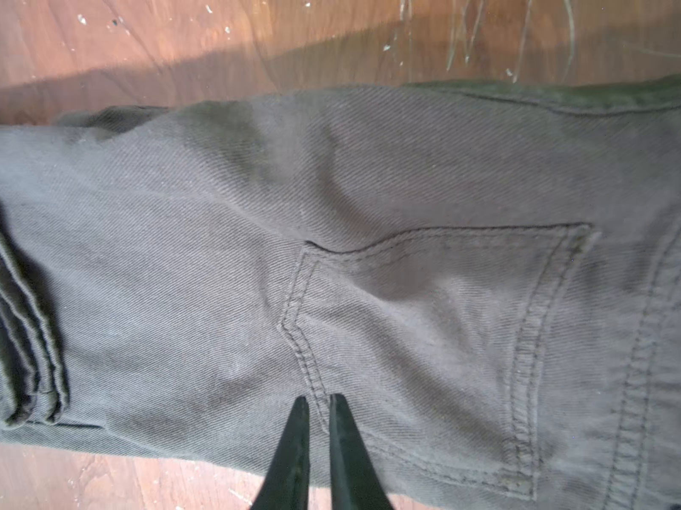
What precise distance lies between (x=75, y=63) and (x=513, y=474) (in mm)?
301

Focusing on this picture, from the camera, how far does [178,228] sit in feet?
0.464

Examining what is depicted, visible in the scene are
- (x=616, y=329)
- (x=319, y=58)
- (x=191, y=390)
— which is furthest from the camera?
(x=191, y=390)

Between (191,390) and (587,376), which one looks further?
(191,390)

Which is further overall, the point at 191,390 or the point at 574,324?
the point at 191,390

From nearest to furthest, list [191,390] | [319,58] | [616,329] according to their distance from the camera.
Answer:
[616,329] < [319,58] < [191,390]

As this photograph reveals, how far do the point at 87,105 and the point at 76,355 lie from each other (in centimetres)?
14.2

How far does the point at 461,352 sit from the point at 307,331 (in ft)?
0.235

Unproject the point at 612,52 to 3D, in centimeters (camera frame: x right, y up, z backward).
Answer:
(11.0, 7.7, -12.1)

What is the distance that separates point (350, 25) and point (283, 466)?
0.160m

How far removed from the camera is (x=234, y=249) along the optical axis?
13.8 centimetres

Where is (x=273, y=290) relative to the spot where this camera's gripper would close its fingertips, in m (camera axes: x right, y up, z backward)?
(-0.029, 0.034, -0.043)

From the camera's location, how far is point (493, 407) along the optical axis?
0.132m

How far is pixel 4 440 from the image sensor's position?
20.0 cm

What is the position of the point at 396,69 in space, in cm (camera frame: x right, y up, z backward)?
(2.5, 8.0, -13.3)

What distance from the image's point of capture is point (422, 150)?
132 mm

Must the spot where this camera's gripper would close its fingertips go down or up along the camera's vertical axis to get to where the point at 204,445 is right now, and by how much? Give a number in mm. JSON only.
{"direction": "down", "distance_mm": 60}

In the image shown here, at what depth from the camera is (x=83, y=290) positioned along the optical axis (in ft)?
0.506

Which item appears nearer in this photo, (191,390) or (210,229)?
(210,229)

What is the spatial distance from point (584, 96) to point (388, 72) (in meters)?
0.082

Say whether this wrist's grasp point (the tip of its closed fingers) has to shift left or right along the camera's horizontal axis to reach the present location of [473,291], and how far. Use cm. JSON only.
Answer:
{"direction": "right", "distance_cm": 6.1}

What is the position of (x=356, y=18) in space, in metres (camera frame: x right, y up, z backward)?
(0.007, 0.102, -0.131)

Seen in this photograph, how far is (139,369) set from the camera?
168 millimetres

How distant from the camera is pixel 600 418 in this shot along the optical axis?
4.78 inches

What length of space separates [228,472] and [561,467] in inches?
7.44

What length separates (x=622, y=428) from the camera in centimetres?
11.9

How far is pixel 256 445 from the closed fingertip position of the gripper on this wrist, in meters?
0.098
